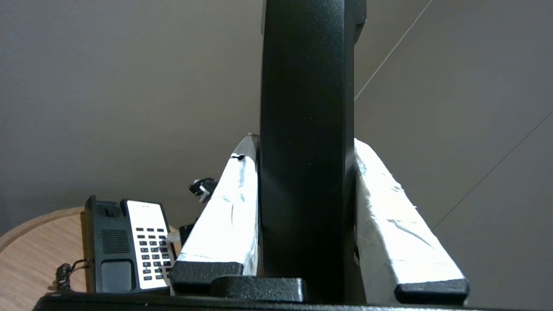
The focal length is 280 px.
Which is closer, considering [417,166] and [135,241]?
[135,241]

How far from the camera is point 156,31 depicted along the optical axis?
0.562 metres

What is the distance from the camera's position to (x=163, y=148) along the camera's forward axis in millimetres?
737

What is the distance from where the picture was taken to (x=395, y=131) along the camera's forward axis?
1.006m

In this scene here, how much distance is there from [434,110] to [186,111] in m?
0.783

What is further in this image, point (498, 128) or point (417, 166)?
point (417, 166)

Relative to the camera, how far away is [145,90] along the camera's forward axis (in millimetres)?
620

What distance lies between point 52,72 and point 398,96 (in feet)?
3.259

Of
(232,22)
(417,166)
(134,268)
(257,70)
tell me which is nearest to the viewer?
(134,268)

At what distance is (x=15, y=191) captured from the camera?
57.7 cm

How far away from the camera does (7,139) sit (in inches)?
20.30

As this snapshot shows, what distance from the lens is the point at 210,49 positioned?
25.87 inches

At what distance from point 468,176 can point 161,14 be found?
0.913m

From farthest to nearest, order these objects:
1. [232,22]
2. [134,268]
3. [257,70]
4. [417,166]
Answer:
[417,166]
[257,70]
[232,22]
[134,268]

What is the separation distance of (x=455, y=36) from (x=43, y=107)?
113.5 cm

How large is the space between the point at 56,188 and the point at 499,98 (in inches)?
46.44

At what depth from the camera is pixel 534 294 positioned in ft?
2.314

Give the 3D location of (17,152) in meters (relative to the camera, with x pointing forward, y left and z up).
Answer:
(0.536, 0.505, 0.014)

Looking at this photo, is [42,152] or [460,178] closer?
[42,152]

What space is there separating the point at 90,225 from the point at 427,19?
1.173m

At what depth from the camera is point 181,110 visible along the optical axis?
0.705 meters

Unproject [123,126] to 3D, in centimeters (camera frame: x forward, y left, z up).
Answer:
(63.7, 35.3, 7.6)

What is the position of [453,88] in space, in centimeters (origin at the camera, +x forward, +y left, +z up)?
(89.1, -56.4, 22.8)
